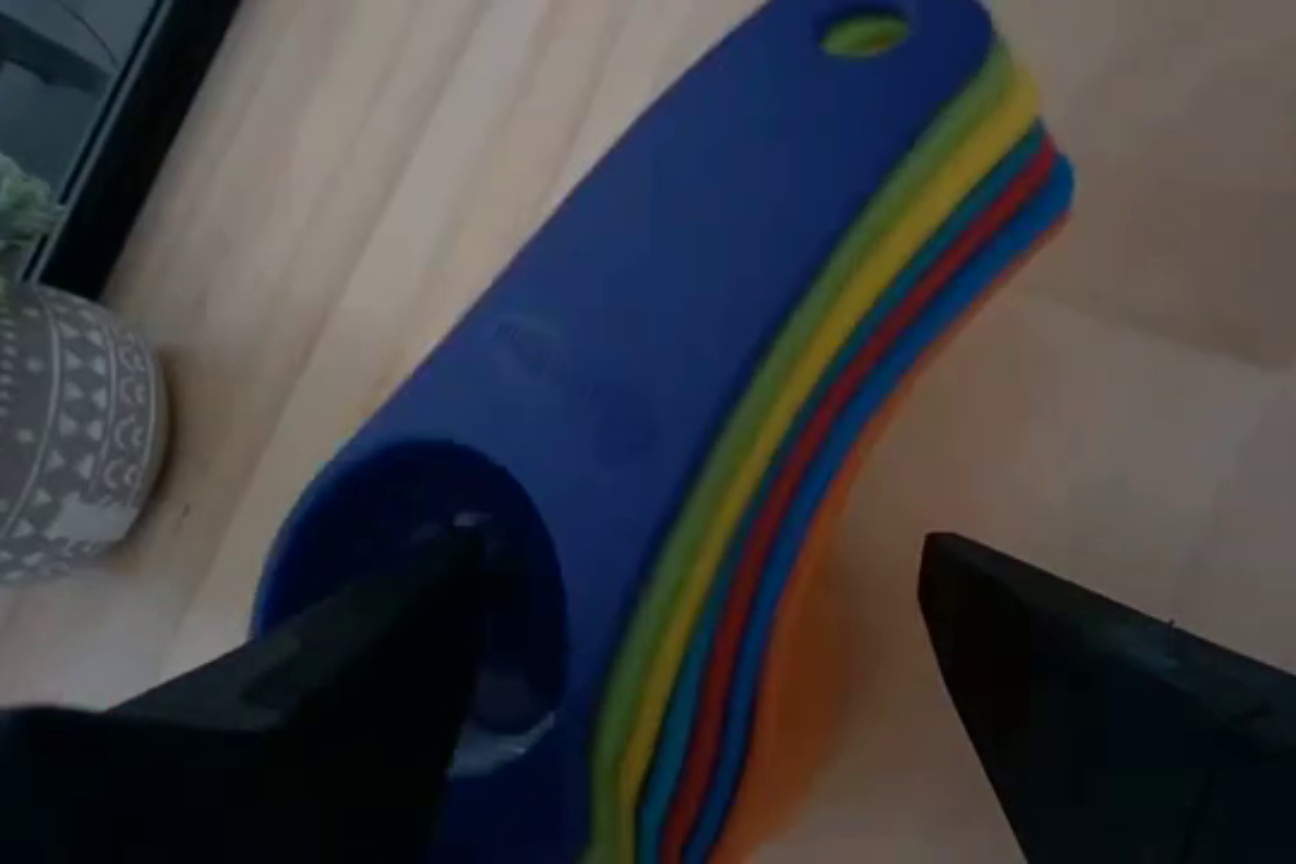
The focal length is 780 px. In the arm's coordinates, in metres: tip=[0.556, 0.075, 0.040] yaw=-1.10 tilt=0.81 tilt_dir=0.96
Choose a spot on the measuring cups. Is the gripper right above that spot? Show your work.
Measuring cups: pixel (670, 457)
Going straight down, the gripper lands at: (722, 575)
Error right in the image ≈ 0.008 m (as if seen from straight overhead; perspective puts the point's pixel left of the landing spot)
Error up in the image ≈ 0.007 m
Image right, in the arm's axes = (cos(yaw), sin(yaw)) = (cos(-1.10), sin(-1.10)) = (0.454, -0.891)
Image up, in the arm's axes = (-sin(yaw), cos(yaw)) = (0.891, 0.454)
Move = error right · image right + error up · image up = 0.008 · (0.454, -0.891) + 0.007 · (0.891, 0.454) = (0.010, -0.004) m
Goal = tip + move = (0.556, 0.075) + (0.010, -0.004) = (0.566, 0.071) m
Length of the move = √(0.010² + (-0.004)²) = 0.011 m
Lined up (within 0.02 m)? 0.011 < 0.02, so yes
